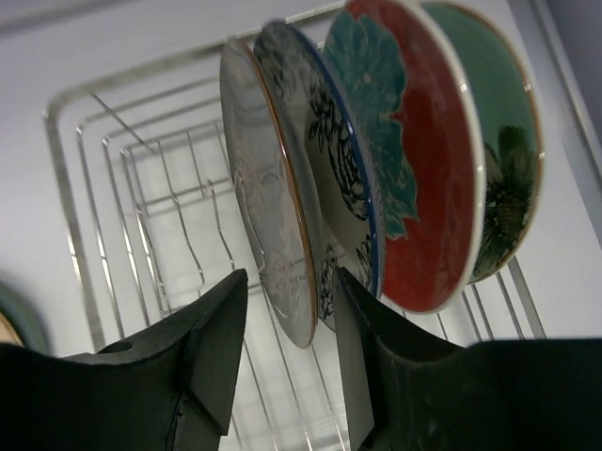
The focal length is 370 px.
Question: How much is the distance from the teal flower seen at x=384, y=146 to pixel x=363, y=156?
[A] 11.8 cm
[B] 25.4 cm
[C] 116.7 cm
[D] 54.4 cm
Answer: A

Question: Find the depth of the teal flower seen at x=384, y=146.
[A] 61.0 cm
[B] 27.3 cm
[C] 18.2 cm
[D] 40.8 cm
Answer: B

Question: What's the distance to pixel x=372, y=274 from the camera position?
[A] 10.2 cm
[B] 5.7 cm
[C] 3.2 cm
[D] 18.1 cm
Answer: D

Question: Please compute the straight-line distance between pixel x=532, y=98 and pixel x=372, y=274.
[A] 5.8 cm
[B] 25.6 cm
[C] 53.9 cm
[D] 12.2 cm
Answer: D

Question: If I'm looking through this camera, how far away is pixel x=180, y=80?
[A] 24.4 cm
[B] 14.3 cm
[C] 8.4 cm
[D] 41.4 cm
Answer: D

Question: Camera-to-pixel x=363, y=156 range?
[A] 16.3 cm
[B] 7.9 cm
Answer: A

